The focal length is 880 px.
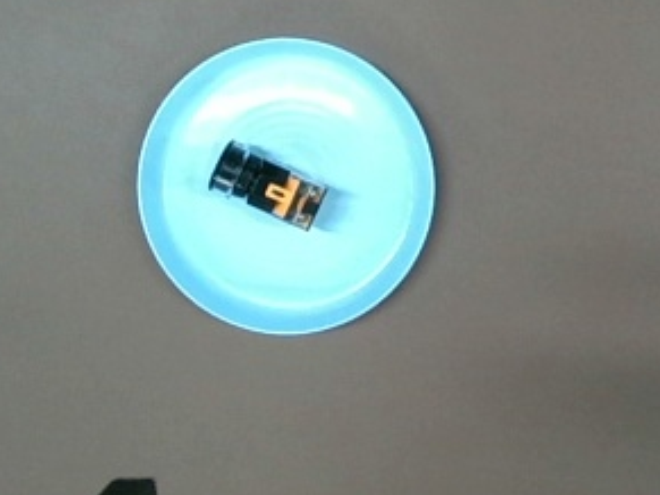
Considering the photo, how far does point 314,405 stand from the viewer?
589mm

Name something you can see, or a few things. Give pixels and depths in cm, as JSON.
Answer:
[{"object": "light blue plate", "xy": [357, 264], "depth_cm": 57.3}, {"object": "orange switch", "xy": [273, 187], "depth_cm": 54.0}]

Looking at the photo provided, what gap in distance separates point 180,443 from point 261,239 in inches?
5.70

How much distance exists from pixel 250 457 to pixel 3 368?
0.558 feet

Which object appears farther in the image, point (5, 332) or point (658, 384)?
point (5, 332)

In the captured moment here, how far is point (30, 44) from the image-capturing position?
59.1 centimetres

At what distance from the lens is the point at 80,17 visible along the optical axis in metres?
0.585

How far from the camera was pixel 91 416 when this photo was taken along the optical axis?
609 mm

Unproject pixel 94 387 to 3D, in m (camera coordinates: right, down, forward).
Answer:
(-0.150, 0.090, 0.607)

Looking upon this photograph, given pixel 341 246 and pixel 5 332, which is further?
pixel 5 332

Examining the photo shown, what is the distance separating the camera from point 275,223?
57.8 centimetres

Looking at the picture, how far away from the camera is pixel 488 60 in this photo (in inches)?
21.77

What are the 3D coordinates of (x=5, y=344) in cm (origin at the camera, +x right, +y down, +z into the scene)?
(-20.7, 6.1, 61.2)

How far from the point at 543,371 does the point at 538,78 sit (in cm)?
19.1

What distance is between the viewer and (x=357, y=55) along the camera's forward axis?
56.4 centimetres

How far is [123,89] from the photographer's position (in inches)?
23.08

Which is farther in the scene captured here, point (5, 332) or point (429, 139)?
point (5, 332)

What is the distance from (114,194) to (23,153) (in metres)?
0.063
